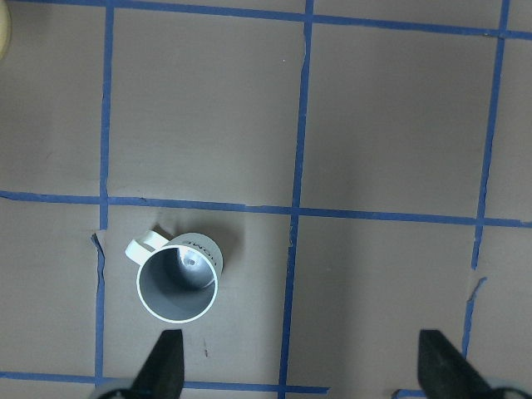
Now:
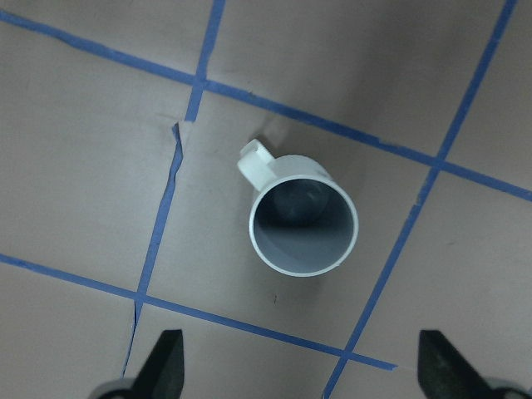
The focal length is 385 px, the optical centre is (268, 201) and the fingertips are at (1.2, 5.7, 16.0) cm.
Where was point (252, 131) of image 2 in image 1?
[150, 225]
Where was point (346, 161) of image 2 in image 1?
[226, 228]
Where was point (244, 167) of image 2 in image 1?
[128, 252]
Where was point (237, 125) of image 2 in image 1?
[138, 223]
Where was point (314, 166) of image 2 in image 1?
[188, 238]
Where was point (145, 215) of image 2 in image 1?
[86, 310]
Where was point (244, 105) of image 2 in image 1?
[140, 208]
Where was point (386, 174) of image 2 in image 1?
[260, 229]
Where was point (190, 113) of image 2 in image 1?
[102, 223]
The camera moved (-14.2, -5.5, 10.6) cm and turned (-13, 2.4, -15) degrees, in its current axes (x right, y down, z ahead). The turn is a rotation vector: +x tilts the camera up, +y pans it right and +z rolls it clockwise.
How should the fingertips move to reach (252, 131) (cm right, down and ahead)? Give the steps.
Same point in image 1: (150, 225)
Lens distortion: small
Corrected for the turn = (150, 225) rotated by (13, -2.4, 15) degrees = (139, 103)
Parallax in x = 139 - 252 = -113 px
Pixels from centre = 139 - 268 = -129 px
Depth = (focal length × move right - pixels from centre × move ahead) / parallax = (385 × (-14.2) - (-129) × 10.6) / (-113) = (-5467 - (-1367.4)) / (-113) = -4099.6 / (-113) = 36.3 cm
Right of the camera = (x - centre x) × depth / focal length = (252 - 268) × 36.3 / 385 = -1.5 cm
Down from the camera = (y - centre y) × depth / focal length = (131 - 201) × 36.3 / 385 = -6.6 cm
From the fingertips = (right, down, depth) - fingertips = (-1.5, -6.6, 36.3) - (1.2, 5.7, 16.0) = (-2.7, -12.3, 20.3) cm
Between the fingers? no
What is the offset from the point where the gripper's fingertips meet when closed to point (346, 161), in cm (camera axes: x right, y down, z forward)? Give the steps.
Same point in image 1: (226, 228)
Lens distortion: small
Corrected for the turn = (226, 228) rotated by (13, -2.4, 15) degrees = (215, 127)
Parallax in x = 215 - 346 = -131 px
Pixels from centre = 215 - 268 = -53 px
Depth = (focal length × move right - pixels from centre × move ahead) / parallax = (385 × (-14.2) - (-53) × 10.6) / (-131) = (-5467 - (-561.8)) / (-131) = -4905.2 / (-131) = 37.4 cm
Right of the camera = (x - centre x) × depth / focal length = (346 - 268) × 37.4 / 385 = 7.6 cm
Down from the camera = (y - centre y) × depth / focal length = (161 - 201) × 37.4 / 385 = -3.9 cm
From the fingertips = (right, down, depth) - fingertips = (7.6, -3.9, 37.4) - (1.2, 5.7, 16.0) = (6.4, -9.6, 21.4) cm
Between the fingers? no
